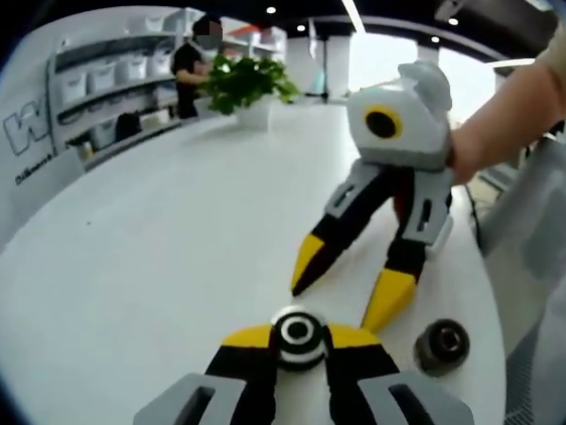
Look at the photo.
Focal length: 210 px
Quick one: depth of pixel 387,329? 12.6 centimetres
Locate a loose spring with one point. loose spring not found
Estimate depth: the potted plant at 244,79. 60.7 centimetres
